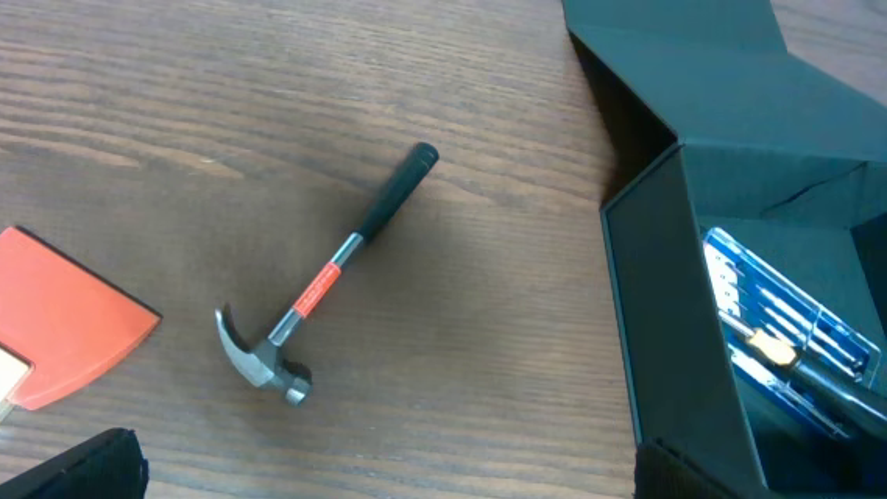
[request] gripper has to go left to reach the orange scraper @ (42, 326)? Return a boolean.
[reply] true
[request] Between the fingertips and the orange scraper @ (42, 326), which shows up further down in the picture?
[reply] the fingertips
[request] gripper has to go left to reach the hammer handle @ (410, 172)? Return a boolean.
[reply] false
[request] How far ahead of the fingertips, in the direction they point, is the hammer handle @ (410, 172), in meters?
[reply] 0.250m
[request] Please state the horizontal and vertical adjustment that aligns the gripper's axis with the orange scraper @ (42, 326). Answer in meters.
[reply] 0.177m to the left, 0.061m down
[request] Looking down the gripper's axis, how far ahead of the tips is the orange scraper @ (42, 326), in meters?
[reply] 0.148m
